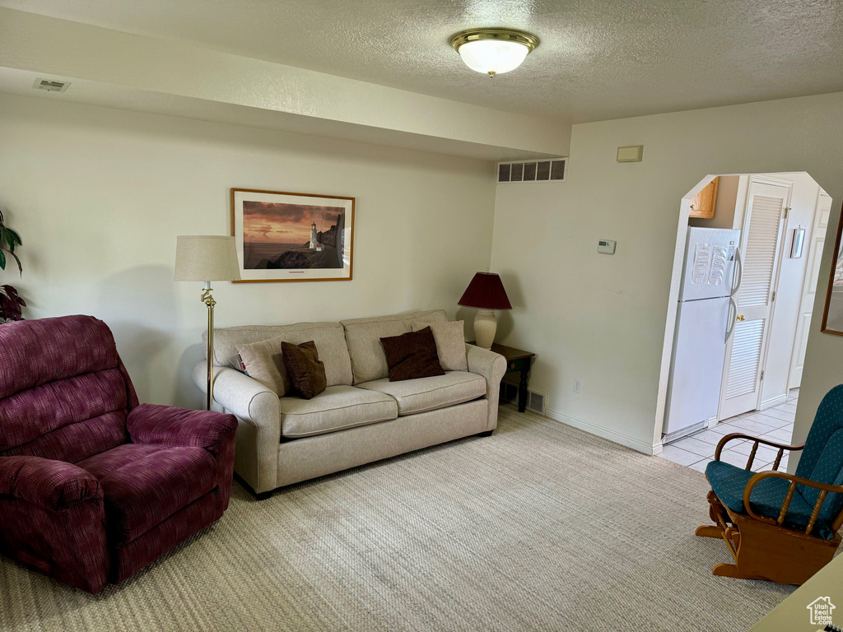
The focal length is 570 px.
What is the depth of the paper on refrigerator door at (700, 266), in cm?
430.9
